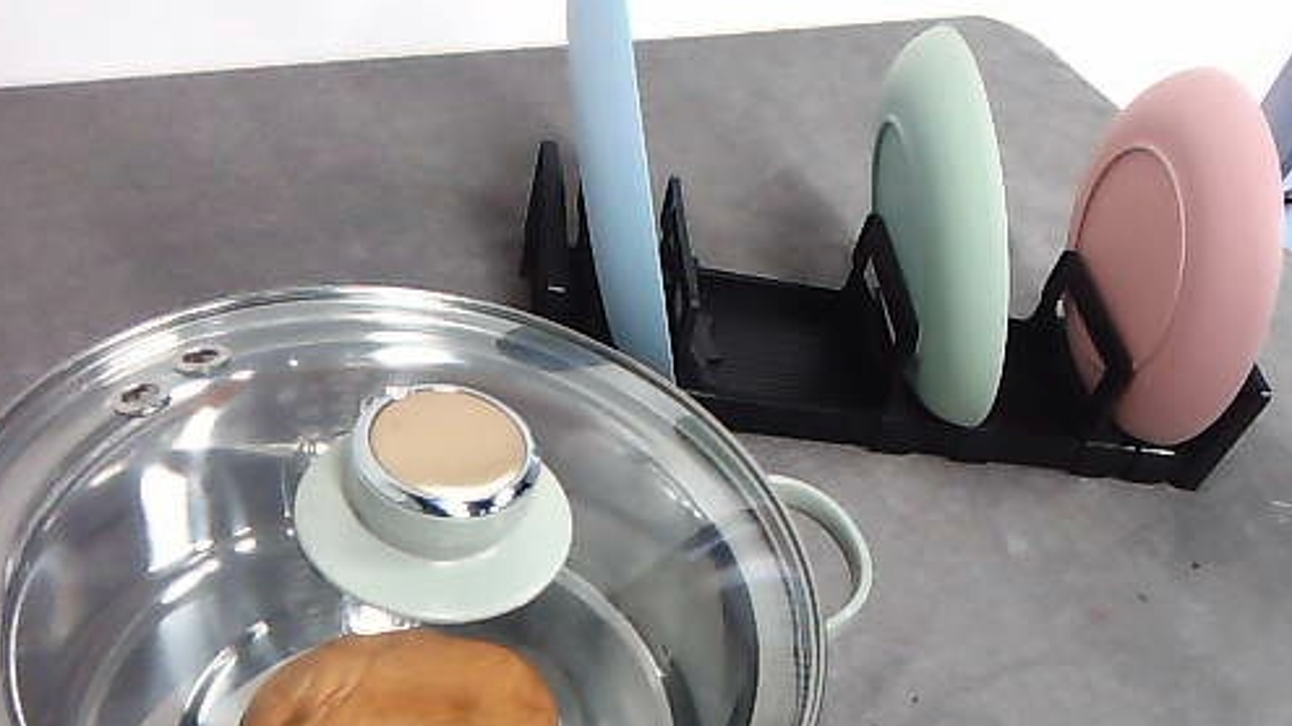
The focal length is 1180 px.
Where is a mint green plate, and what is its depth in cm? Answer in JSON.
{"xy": [940, 189], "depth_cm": 52.4}
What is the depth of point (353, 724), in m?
0.35
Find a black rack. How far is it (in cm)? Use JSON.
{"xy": [784, 359], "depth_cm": 67.6}
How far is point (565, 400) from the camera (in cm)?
42.5
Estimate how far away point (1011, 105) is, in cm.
100.3
